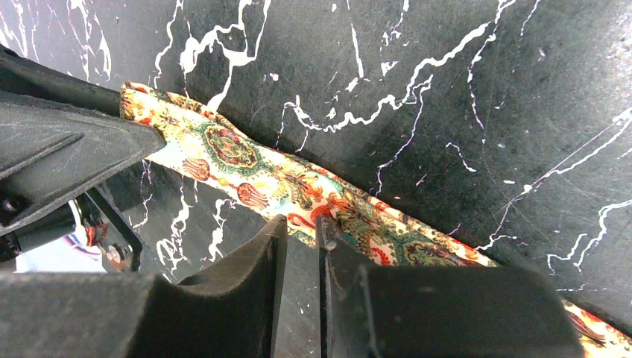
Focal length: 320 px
Depth estimate for the spot at pixel (117, 98), please. Use a full sentence. The distance between the lens and the spot at pixel (117, 98) is 18.1cm.
More than 20cm between the camera and the spot at pixel (597, 338)? (yes/no) No
closer to camera: the spot at pixel (17, 243) or the spot at pixel (607, 236)? Use a full sentence. Looking at the spot at pixel (17, 243) and the spot at pixel (607, 236), what sits nearer the lens is the spot at pixel (607, 236).
Checking: how far is the spot at pixel (531, 127) from my camera right now? Use a full sentence. The spot at pixel (531, 127) has a depth from the camera of 9.6cm.
Looking at this photo, what's the depth of the spot at pixel (182, 57)? Use a full sentence. Seen from the camera, the spot at pixel (182, 57) lies at a depth of 17.2cm.
How far is the spot at pixel (607, 236) located from the spot at pixel (164, 159)? Use a full sentence. The distance separating the spot at pixel (607, 236) and the spot at pixel (164, 159) is roughly 19.3cm.
How far does the camera sit from the spot at pixel (164, 159)? Use a full sentence. From the lens, the spot at pixel (164, 159) is about 17.9cm away.
